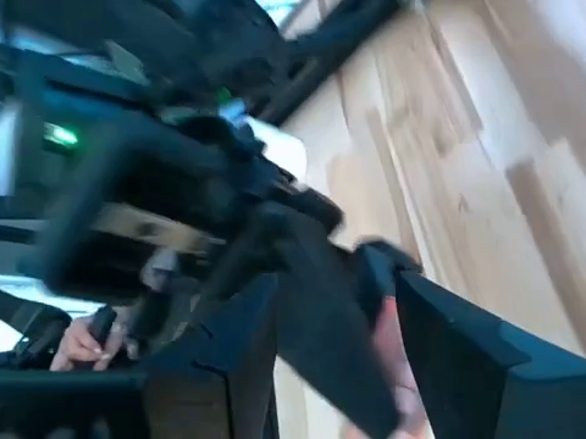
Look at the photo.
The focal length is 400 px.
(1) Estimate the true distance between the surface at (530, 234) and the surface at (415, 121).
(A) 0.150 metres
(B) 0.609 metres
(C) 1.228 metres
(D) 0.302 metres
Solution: (A) 0.150 metres
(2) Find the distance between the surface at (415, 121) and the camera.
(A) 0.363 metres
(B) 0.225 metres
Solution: (A) 0.363 metres
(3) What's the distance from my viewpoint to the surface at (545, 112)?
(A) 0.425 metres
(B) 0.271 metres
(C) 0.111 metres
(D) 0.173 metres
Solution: (B) 0.271 metres
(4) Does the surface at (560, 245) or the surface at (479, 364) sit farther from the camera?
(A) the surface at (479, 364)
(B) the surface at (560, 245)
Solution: (B) the surface at (560, 245)
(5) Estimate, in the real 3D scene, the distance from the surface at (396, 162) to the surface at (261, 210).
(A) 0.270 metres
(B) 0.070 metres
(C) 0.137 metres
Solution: (A) 0.270 metres
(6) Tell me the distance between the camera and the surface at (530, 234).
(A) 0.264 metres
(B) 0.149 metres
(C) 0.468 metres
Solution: (A) 0.264 metres
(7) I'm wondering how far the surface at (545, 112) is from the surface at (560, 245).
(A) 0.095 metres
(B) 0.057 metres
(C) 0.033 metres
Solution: (A) 0.095 metres
